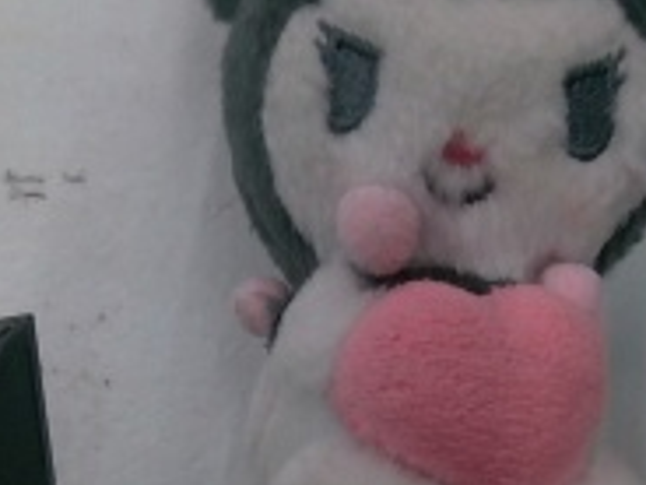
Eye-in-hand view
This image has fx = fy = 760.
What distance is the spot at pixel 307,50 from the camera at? about 9.1 cm
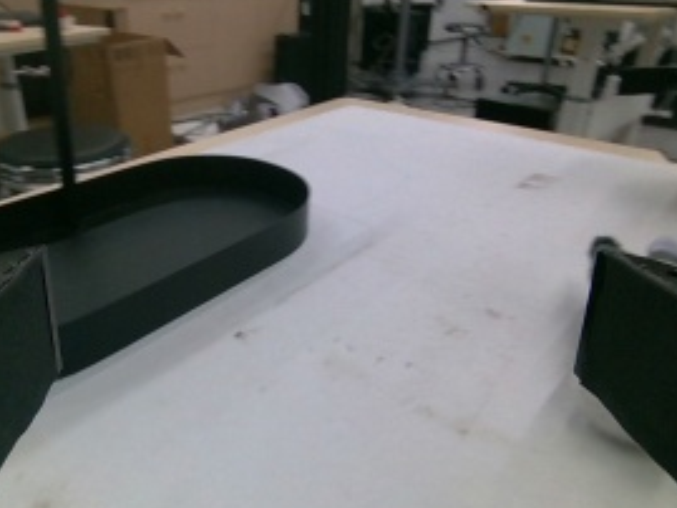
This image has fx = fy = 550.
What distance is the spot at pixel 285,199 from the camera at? about 43.7 cm
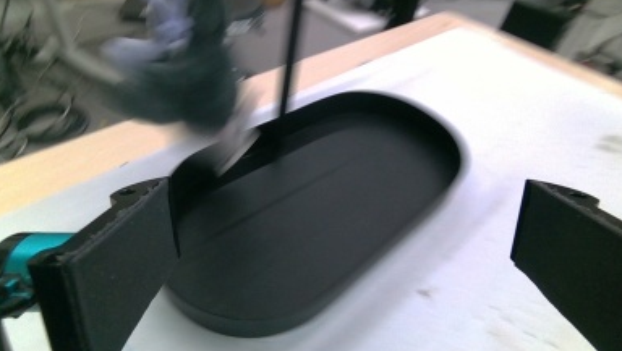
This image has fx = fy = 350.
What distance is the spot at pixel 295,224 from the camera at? about 28.1 cm
